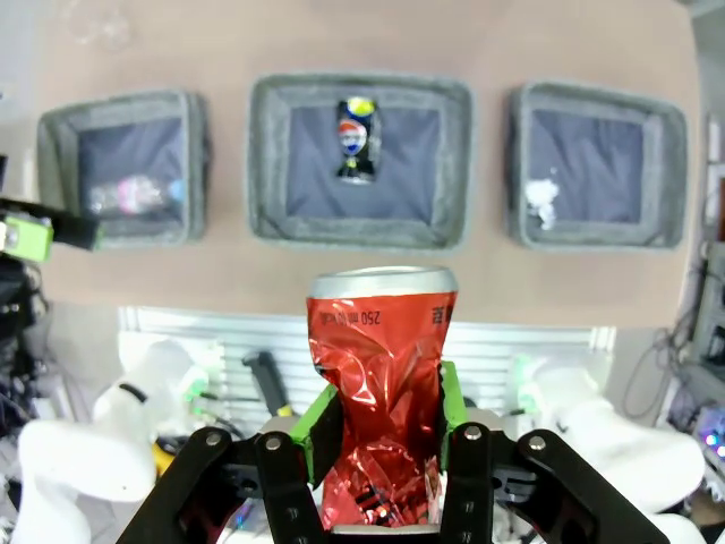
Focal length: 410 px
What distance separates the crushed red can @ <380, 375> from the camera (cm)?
13.5 centimetres.
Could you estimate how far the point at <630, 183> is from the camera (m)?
0.549 metres.
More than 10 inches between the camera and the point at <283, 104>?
Yes.
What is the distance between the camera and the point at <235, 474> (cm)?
11.2 centimetres.
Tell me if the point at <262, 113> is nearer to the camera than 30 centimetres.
No.
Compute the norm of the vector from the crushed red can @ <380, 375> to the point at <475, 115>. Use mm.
432 millimetres.
